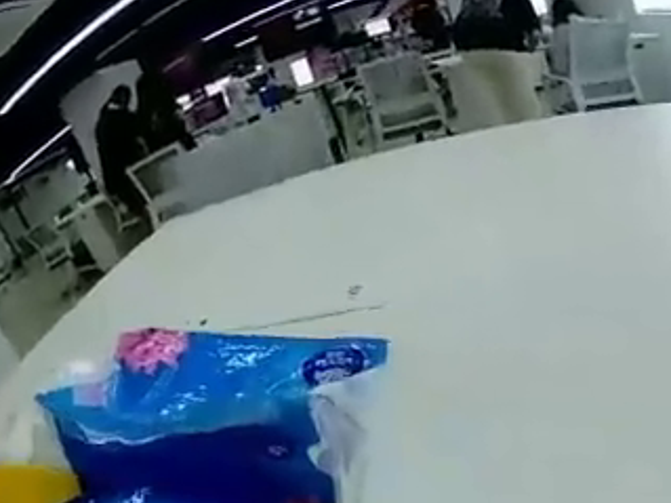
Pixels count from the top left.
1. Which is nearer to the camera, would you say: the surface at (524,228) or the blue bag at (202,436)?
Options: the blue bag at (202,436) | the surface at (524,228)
the blue bag at (202,436)
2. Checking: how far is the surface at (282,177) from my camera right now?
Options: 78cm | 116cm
116cm
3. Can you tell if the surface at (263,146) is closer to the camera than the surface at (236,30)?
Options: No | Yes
Yes
